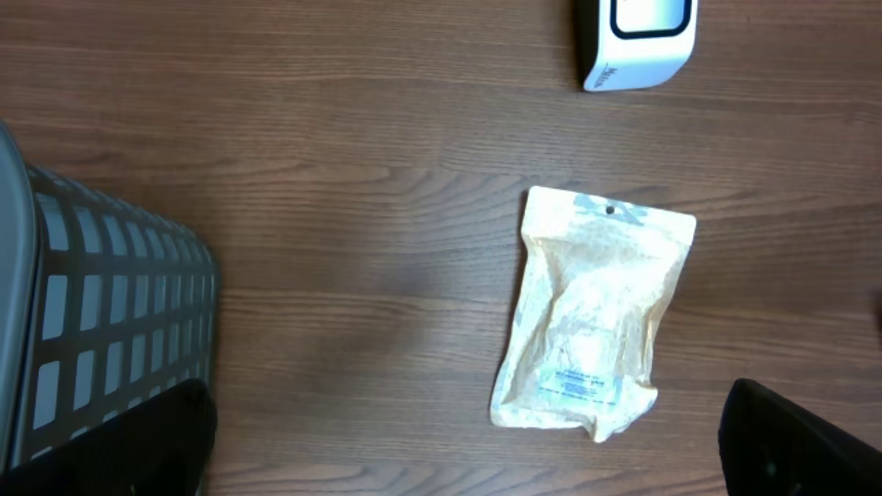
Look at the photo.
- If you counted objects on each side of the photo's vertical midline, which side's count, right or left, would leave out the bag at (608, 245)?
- left
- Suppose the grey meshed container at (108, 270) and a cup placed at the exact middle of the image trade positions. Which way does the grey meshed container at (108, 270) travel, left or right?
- right
